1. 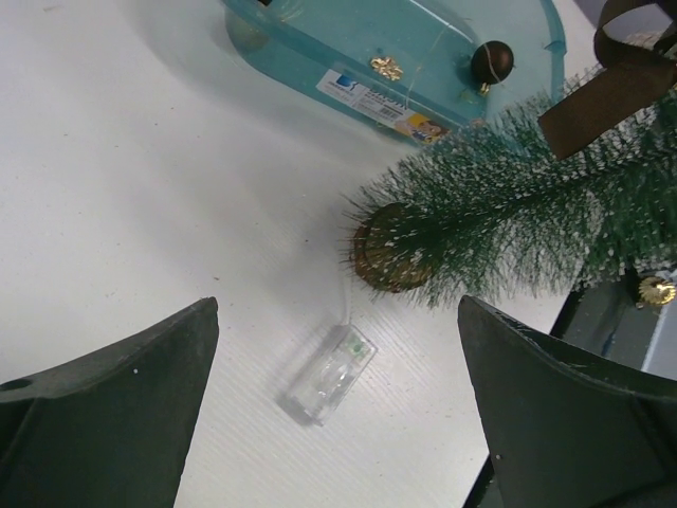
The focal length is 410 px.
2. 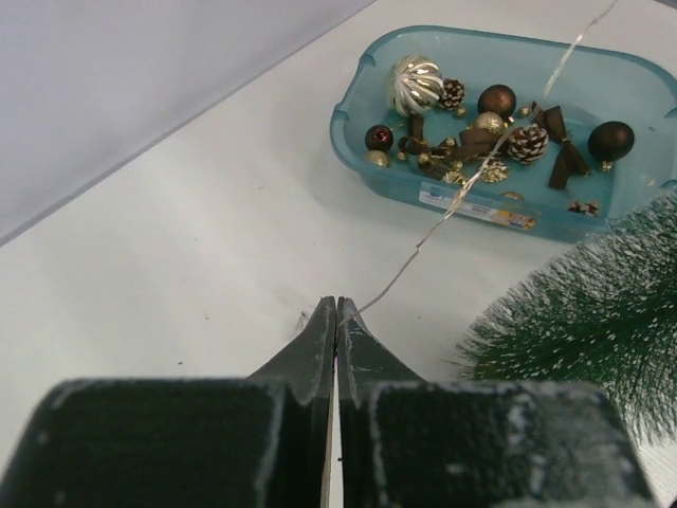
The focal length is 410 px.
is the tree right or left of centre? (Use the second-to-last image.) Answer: right
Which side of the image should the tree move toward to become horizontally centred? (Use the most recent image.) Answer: left
